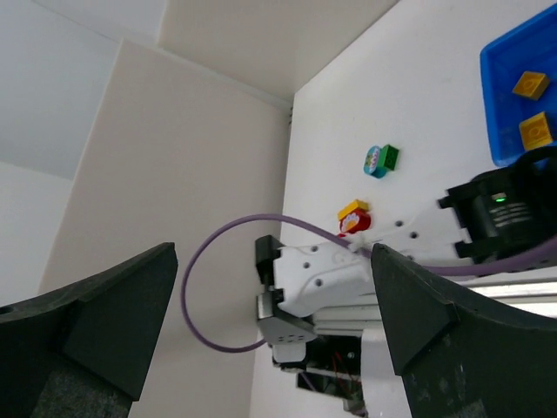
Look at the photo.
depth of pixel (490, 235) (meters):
0.269
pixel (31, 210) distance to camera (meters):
1.310
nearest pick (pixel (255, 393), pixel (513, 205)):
pixel (513, 205)
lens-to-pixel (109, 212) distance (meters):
0.839
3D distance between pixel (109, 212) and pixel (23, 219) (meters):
0.725
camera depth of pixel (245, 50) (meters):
1.023
